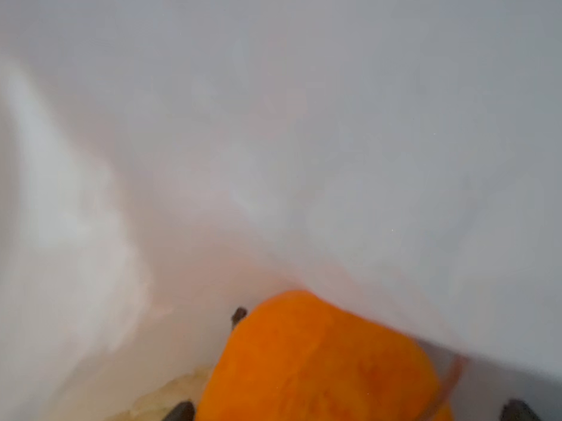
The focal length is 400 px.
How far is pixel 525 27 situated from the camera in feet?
0.380

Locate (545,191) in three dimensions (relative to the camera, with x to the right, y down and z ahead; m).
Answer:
(0.073, -0.005, 0.099)

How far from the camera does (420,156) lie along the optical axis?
0.132m

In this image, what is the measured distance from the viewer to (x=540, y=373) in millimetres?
92

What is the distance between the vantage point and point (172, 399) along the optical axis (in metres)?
0.118

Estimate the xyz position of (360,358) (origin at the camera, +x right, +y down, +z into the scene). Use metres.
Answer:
(0.017, 0.029, 0.085)

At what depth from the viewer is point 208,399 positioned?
0.280 feet

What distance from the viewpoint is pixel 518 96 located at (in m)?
0.112

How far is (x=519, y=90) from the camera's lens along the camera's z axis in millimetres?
112

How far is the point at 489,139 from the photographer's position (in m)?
0.116

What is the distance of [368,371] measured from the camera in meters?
0.084

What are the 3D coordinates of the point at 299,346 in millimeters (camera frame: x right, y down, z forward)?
(4, 26, 83)
